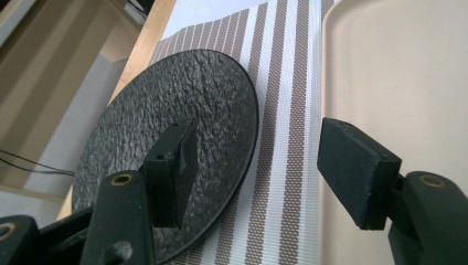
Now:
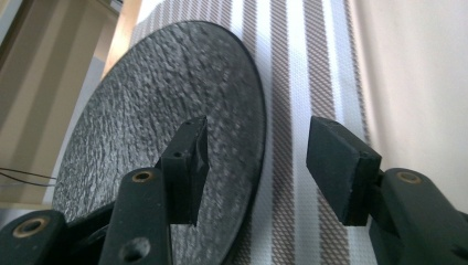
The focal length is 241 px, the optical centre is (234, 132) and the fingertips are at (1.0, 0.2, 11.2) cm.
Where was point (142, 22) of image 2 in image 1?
[167, 39]
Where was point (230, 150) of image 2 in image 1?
[230, 148]
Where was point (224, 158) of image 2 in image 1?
[225, 153]
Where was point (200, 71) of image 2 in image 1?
[213, 89]
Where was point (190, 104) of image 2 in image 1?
[202, 112]
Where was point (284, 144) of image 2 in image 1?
[267, 149]
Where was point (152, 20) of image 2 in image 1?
[176, 40]
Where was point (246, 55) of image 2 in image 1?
[250, 84]
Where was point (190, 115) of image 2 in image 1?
[201, 120]
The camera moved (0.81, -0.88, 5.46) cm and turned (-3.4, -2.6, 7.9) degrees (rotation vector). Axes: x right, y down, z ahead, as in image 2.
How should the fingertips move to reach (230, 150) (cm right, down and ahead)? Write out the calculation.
Same point in image 1: (230, 148)
Lens distortion: small
With the camera's turn undone = (230, 148) rotated by (3.4, 2.6, -7.9) degrees = (242, 133)
Disparity in y = 133 - 150 = -17 px
Pixels from centre = 133 - 132 = 1 px
Depth = (focal length * move down - pixels from centre * move ahead) / disparity = (241 * (-0.88) - 1 * 5.46) / (-17) = (-212.08 - 5.46) / (-17) = -217.54 / (-17) = 12.8 cm
Right of the camera = (x - centre x) * depth / focal length = (230 - 234) * 12.8 / 241 = -0.2 cm
Down from the camera = (y - centre y) * depth / focal length = (150 - 132) * 12.8 / 241 = 1.0 cm
Offset = (right, down, depth) - fingertips = (-0.2, 1.0, 12.8) - (1.0, 0.2, 11.2) = (-1.2, 0.8, 1.6) cm
Is that point where the fingertips would close? maybe
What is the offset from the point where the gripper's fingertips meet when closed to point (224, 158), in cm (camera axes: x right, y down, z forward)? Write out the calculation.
Same point in image 1: (225, 153)
Lens distortion: small
With the camera's turn undone = (225, 153) rotated by (3.4, 2.6, -7.9) degrees = (238, 139)
Disparity in y = 139 - 158 = -19 px
Pixels from centre = 139 - 132 = 7 px
Depth = (focal length * move down - pixels from centre * move ahead) / disparity = (241 * (-0.88) - 7 * 5.46) / (-19) = (-212.08 - 38.22) / (-19) = -250.3 / (-19) = 13.2 cm
Right of the camera = (x - centre x) * depth / focal length = (224 - 234) * 13.2 / 241 = -0.5 cm
Down from the camera = (y - centre y) * depth / focal length = (158 - 132) * 13.2 / 241 = 1.4 cm
Offset = (right, down, depth) - fingertips = (-0.5, 1.4, 13.2) - (1.0, 0.2, 11.2) = (-1.5, 1.2, 2.0) cm
Is that point where the fingertips would close? no
